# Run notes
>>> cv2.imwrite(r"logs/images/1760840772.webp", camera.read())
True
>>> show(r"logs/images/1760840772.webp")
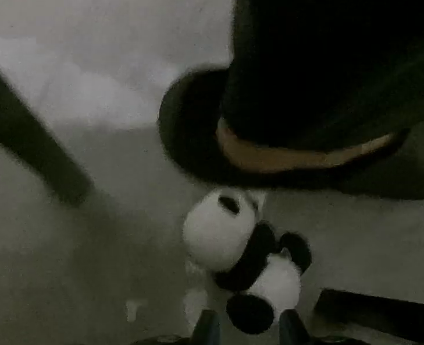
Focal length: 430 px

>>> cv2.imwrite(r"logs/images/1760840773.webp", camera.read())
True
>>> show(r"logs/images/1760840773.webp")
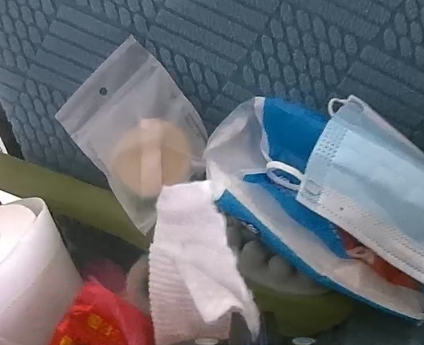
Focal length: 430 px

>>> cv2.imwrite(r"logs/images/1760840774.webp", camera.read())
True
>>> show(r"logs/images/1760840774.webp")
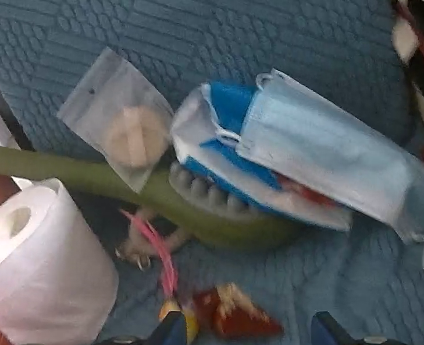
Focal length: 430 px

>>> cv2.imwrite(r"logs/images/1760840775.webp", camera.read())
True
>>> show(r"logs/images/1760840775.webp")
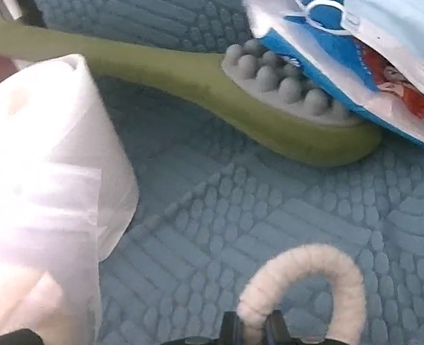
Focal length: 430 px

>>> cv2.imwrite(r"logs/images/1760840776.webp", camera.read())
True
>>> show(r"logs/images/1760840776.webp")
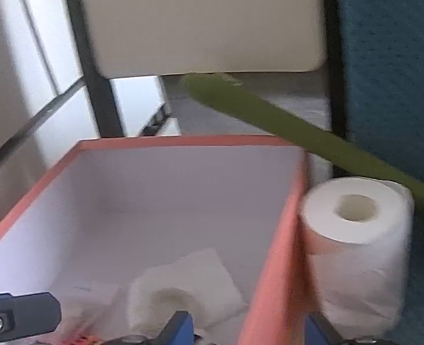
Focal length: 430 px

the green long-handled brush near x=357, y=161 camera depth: 398 mm
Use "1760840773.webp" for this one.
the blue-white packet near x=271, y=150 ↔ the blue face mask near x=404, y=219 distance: 77 mm
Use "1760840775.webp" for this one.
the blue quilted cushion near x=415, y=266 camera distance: 211 mm
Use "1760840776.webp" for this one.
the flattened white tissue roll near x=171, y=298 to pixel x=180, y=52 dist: 269 mm
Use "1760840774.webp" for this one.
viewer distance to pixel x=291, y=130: 298 mm
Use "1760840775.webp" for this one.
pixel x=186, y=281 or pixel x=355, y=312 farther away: Pixel x=186, y=281
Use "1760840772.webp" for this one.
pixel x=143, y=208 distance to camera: 359 mm
